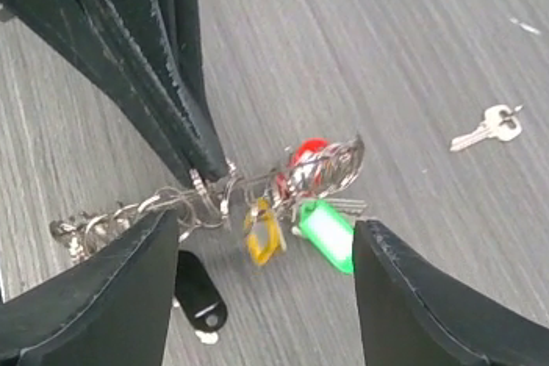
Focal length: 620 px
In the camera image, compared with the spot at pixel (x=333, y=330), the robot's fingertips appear higher.
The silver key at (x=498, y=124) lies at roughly 395 mm from the camera.
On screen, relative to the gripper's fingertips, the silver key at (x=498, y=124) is higher.
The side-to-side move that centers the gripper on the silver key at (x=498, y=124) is 147 mm right.
